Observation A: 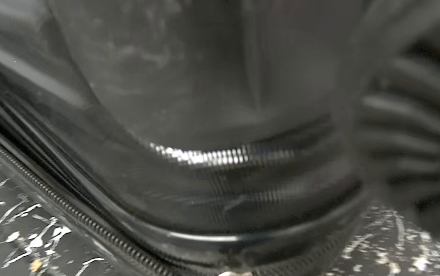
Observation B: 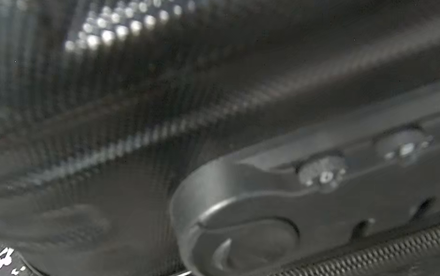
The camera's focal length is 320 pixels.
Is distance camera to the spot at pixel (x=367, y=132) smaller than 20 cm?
Yes.
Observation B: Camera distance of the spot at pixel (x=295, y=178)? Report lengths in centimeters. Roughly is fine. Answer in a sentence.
The depth is 7 cm.
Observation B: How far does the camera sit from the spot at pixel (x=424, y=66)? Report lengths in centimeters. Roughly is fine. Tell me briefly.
Maybe 7 cm.
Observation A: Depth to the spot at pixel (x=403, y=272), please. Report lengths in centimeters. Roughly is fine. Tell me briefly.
Around 19 cm.
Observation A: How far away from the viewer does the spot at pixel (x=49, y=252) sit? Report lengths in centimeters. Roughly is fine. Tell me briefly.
22 cm.
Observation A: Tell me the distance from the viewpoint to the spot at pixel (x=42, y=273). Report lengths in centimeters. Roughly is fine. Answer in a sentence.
It's about 20 cm away.
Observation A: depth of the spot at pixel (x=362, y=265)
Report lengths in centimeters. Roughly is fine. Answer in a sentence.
The spot at pixel (x=362, y=265) sits about 19 cm away.
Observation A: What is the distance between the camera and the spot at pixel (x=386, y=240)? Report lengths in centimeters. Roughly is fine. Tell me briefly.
About 21 cm from the camera.
